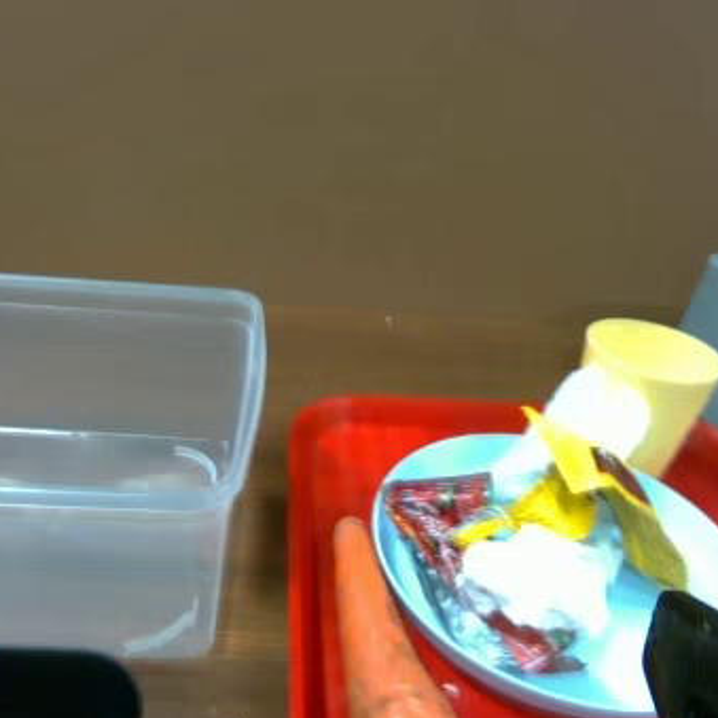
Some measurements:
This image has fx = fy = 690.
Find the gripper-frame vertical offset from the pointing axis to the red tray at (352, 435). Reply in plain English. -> The gripper's vertical error to the red tray at (352, 435), expressed in its own frame, is 0.154 meters down.
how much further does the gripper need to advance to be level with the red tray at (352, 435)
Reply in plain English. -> It's 0.314 meters.
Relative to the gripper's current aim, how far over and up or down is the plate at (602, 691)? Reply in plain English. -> Move the gripper 0.119 meters to the right and 0.169 meters down.
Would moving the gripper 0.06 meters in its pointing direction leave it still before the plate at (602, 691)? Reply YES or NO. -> YES
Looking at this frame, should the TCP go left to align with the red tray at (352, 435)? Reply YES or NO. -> NO
